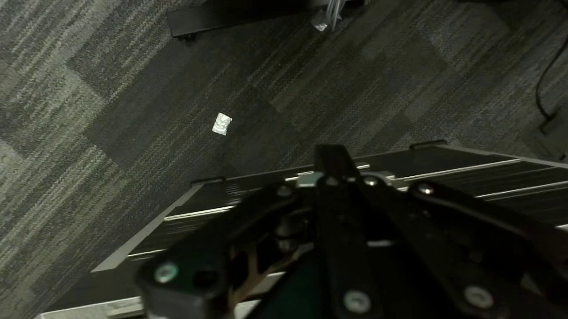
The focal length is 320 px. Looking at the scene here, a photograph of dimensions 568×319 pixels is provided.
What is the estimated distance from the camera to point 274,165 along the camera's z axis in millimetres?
1058

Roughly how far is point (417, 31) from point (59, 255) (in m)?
1.374

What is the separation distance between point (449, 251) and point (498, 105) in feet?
3.858

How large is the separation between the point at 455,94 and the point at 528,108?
0.250 meters

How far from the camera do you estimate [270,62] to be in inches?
39.65

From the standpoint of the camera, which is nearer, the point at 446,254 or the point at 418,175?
the point at 446,254

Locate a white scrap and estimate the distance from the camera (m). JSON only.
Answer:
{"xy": [221, 124], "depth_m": 1.033}

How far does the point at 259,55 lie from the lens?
100.3cm

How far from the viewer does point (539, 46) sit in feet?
3.366

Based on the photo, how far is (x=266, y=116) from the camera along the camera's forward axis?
103.3 cm

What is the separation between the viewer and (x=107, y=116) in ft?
3.349

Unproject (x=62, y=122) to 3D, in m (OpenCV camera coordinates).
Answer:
(-0.708, -0.107, 1.021)

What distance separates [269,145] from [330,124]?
20.9cm

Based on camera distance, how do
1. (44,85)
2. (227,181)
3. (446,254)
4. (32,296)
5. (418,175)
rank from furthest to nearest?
(32,296) → (44,85) → (227,181) → (418,175) → (446,254)

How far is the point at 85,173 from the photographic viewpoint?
1.045m

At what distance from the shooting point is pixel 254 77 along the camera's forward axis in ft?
3.323

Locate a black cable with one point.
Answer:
(538, 91)

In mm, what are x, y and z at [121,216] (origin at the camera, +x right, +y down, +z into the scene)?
(-545, 200, 1067)

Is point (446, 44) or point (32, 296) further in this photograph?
point (32, 296)
